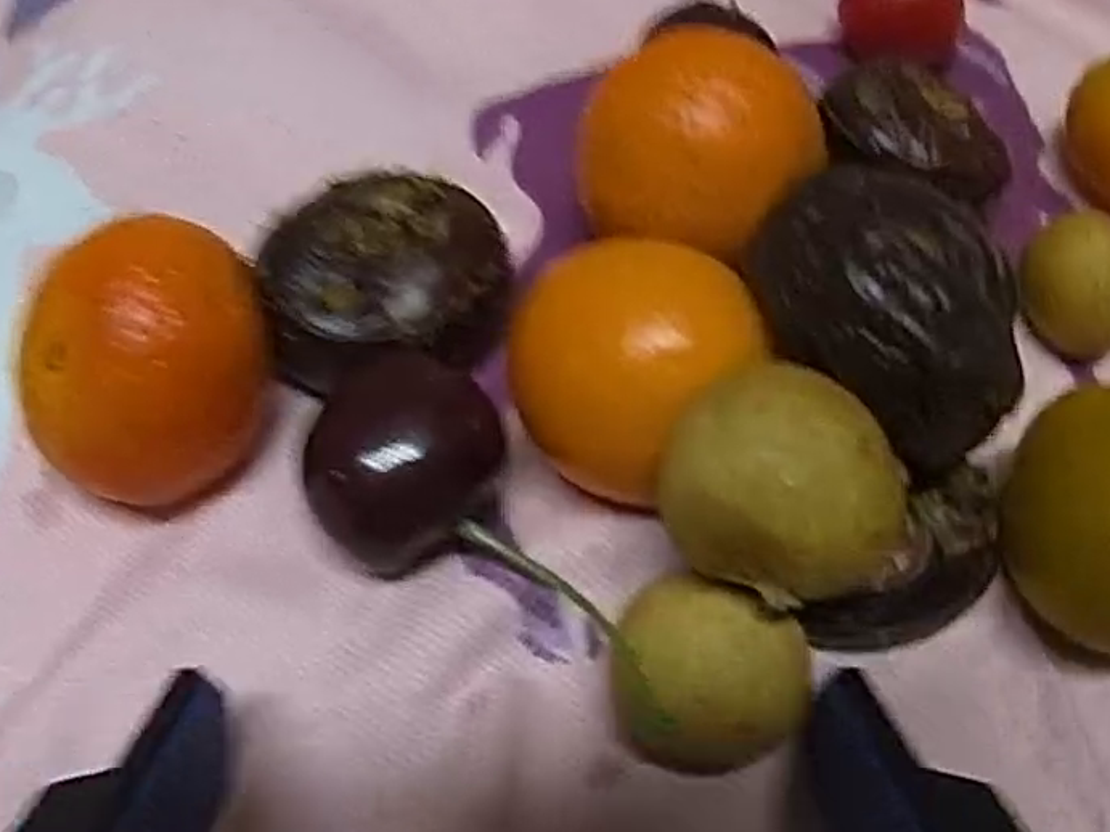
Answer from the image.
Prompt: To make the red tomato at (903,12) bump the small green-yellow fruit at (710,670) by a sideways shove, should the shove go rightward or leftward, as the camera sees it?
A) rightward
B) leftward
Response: B

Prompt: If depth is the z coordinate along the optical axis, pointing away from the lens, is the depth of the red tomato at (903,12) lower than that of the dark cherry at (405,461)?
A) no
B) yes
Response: A

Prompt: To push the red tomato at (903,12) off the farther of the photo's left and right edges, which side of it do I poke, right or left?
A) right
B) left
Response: A

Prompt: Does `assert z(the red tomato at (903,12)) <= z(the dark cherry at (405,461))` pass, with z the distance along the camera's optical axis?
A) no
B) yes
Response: A

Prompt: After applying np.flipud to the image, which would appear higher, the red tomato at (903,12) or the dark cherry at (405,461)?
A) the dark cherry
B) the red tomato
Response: A

